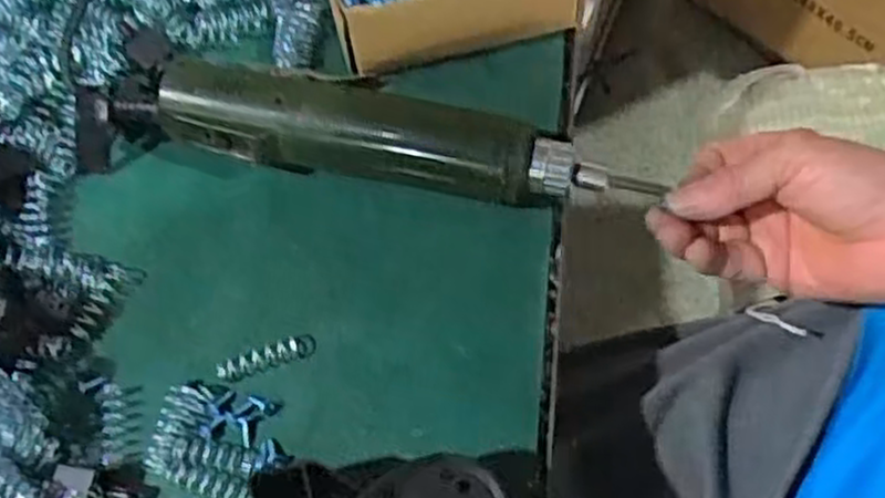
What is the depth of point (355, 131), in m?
0.408
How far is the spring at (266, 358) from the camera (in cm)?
39.8
